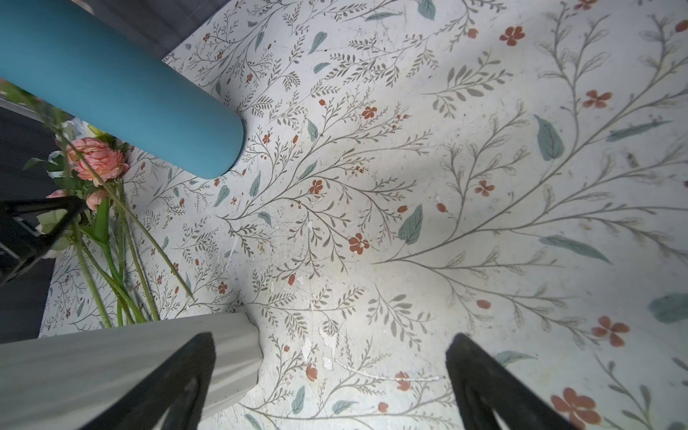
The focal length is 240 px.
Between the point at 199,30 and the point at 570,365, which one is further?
the point at 199,30

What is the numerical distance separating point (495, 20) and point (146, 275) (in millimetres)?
521

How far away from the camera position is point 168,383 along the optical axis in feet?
0.228

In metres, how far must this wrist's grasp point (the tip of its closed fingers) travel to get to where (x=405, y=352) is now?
0.121

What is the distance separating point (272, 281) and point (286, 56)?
0.276 m

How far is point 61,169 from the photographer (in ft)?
1.665

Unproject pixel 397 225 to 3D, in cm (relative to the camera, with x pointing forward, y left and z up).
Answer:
(21.0, -5.7, -1.3)

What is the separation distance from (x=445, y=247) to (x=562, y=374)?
0.093m

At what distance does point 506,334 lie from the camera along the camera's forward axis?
16.0 centimetres

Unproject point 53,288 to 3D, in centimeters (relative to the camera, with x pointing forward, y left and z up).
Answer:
(52.5, 60.7, -16.2)

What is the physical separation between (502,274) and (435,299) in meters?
0.048

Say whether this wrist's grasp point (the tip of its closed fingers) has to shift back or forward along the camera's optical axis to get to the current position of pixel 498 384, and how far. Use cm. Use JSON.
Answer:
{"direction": "back", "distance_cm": 2.7}

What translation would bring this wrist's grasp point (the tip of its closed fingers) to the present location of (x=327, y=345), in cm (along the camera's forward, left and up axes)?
(12.1, 0.2, -6.3)

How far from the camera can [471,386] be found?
80 millimetres

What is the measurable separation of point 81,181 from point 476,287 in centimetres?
70.8

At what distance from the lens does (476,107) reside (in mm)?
200

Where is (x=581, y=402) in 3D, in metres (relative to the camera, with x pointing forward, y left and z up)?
(0.139, -0.144, -0.104)

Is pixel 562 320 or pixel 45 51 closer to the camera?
pixel 562 320

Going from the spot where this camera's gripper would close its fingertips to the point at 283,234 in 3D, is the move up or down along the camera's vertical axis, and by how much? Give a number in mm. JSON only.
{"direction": "up", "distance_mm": 25}

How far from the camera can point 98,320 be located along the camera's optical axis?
40.9 centimetres

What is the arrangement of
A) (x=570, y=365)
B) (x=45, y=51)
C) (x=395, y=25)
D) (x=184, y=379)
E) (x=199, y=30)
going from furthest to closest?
(x=199, y=30)
(x=395, y=25)
(x=45, y=51)
(x=570, y=365)
(x=184, y=379)

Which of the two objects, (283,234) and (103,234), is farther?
(103,234)

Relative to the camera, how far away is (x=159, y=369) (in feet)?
0.239

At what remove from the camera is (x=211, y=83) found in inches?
15.87

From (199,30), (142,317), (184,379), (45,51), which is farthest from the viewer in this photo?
(199,30)

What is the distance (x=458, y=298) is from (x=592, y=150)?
0.420ft

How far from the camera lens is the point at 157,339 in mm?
178
